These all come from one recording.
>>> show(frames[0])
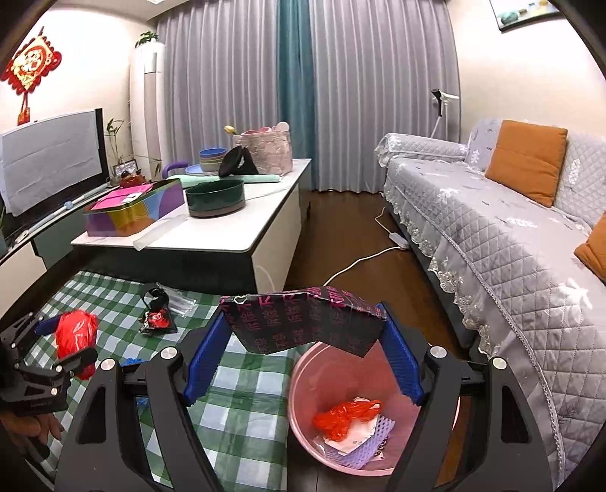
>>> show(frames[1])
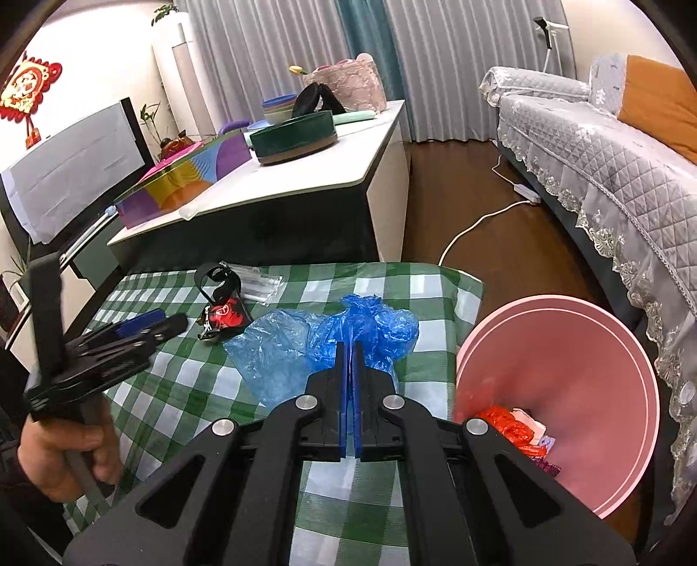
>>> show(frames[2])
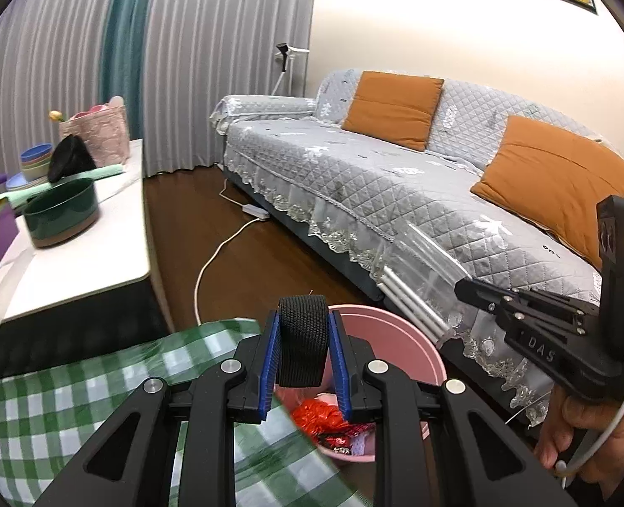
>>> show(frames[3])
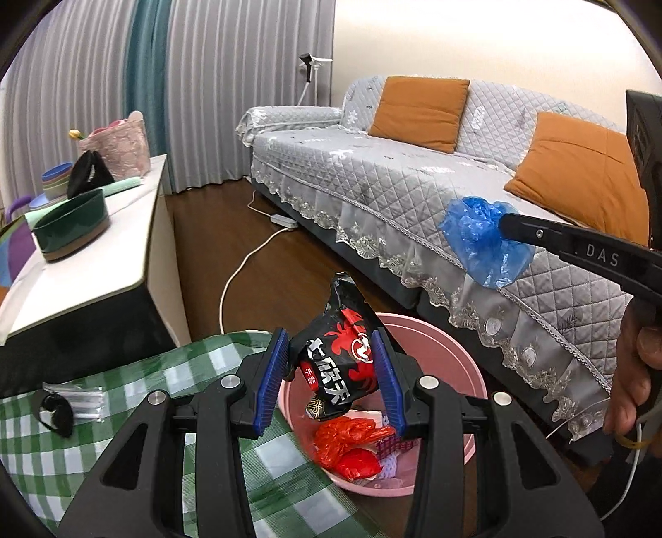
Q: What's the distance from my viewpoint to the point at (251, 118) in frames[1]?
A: About 72.9 inches.
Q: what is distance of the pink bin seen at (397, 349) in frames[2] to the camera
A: About 15.7 inches.
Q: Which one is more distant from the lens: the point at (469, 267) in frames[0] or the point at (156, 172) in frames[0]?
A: The point at (156, 172) in frames[0].
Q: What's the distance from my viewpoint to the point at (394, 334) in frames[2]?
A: About 15.7 inches.
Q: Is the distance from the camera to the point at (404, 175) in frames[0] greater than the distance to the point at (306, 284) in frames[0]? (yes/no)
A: Yes.
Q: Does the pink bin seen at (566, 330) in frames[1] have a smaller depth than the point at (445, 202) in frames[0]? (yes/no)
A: Yes.
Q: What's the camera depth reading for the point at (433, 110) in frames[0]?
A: About 64.8 inches.
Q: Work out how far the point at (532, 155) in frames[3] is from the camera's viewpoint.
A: About 18.2 inches.
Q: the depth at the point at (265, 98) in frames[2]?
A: About 57.5 inches.
